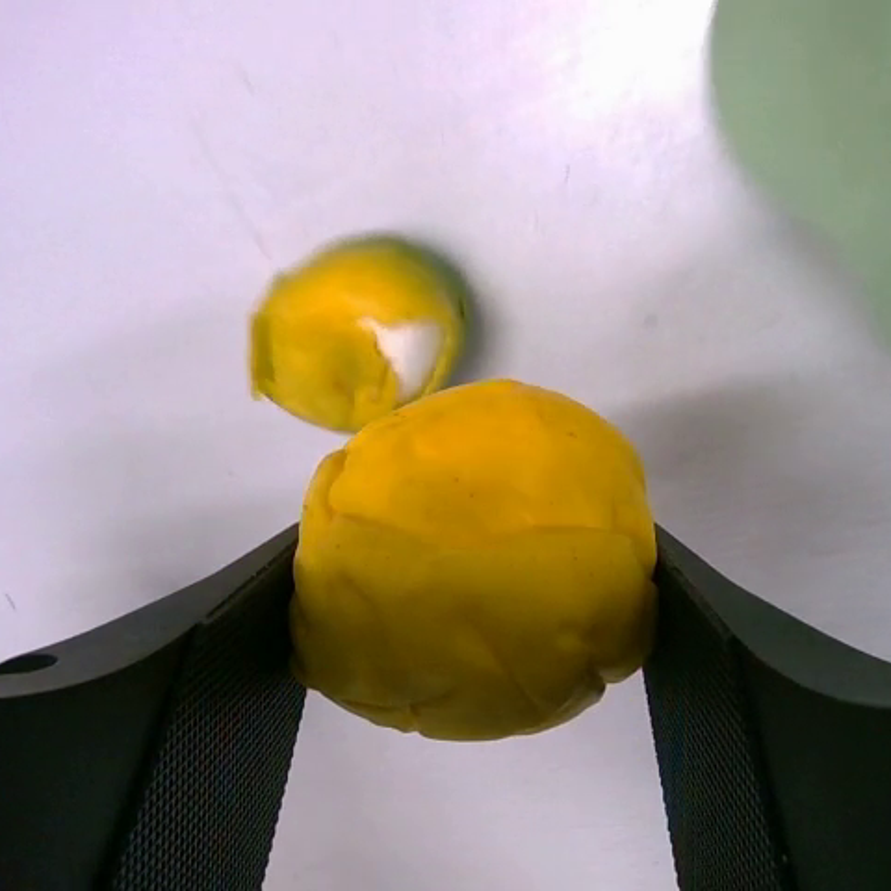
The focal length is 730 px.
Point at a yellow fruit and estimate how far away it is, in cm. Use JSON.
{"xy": [476, 598], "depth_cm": 10.3}
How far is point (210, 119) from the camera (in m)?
0.295
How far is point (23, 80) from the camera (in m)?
0.326
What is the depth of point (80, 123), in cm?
31.9
